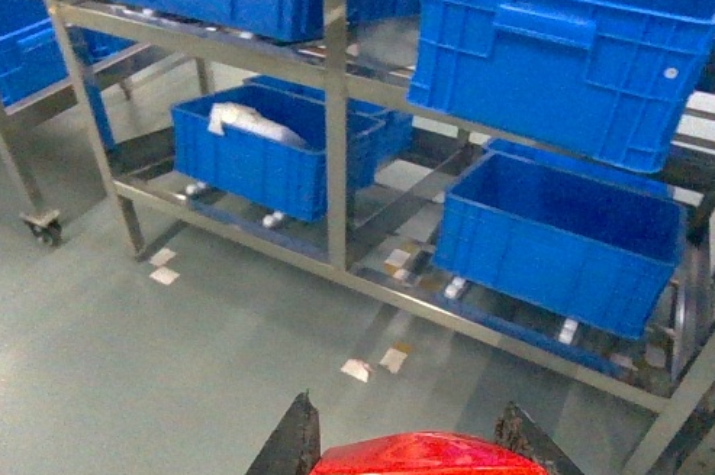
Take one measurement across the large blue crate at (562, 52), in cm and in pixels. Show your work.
True size ≈ 30.4 cm
Endpoints: (421, 31), (699, 74)
Size in pixels = sqrt((699 - 421)^2 + (74 - 31)^2) = 281 px
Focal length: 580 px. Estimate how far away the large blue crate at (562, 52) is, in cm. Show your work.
Distance = focal length * true size / size in pixels = 580 * 30.4 / 281 = 62.7 cm
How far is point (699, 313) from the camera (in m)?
1.154
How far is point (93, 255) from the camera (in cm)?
159.7
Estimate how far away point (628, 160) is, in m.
0.644
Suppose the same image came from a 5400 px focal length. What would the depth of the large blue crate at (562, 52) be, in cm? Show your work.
Distance = focal length * true size / size in pixels = 5400 * 30.4 / 281 = 584.2 cm
